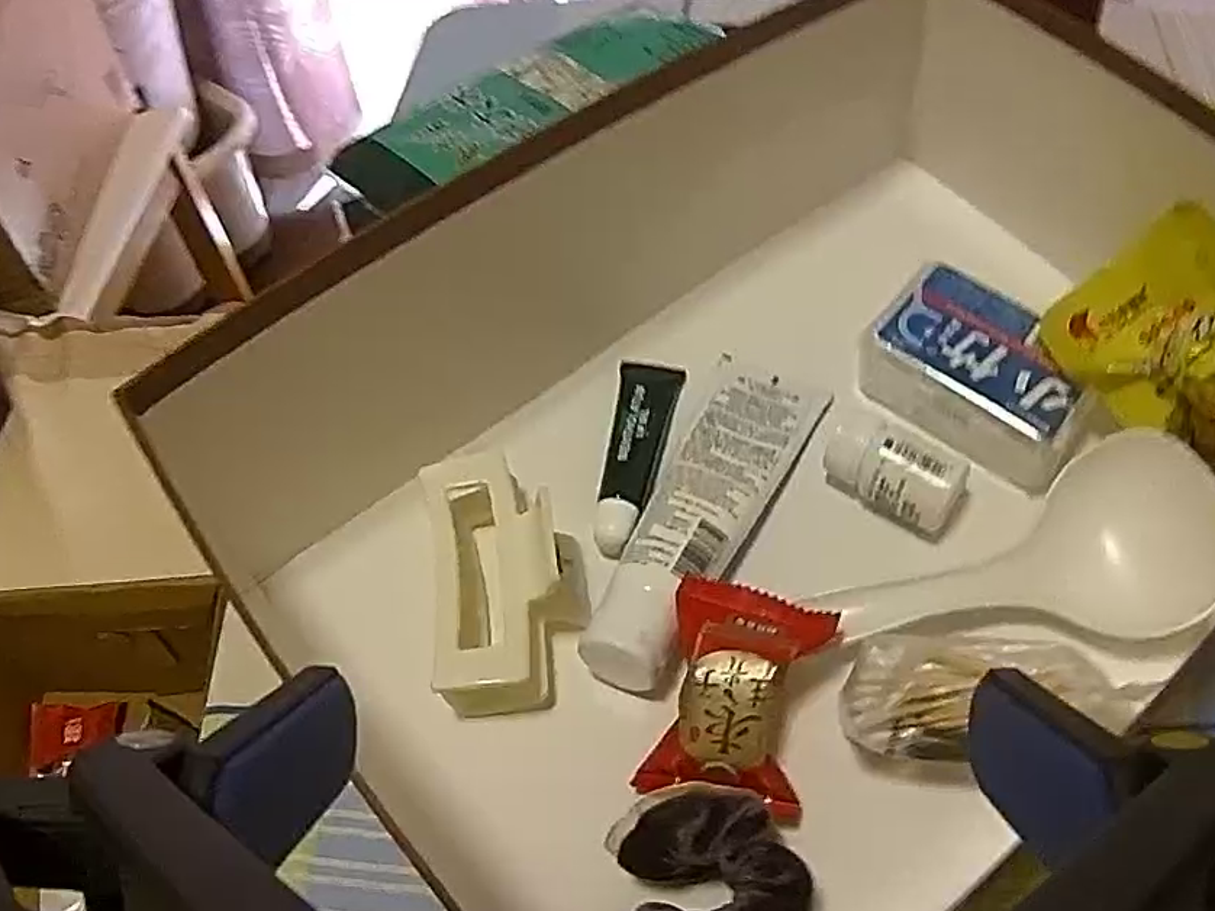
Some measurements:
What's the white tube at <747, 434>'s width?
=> The real-world width of the white tube at <747, 434> is close to 3.3 cm.
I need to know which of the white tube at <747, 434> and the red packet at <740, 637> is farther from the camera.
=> In terms of distance to the camera, between the white tube at <747, 434> and the red packet at <740, 637> the larger belongs to the white tube.
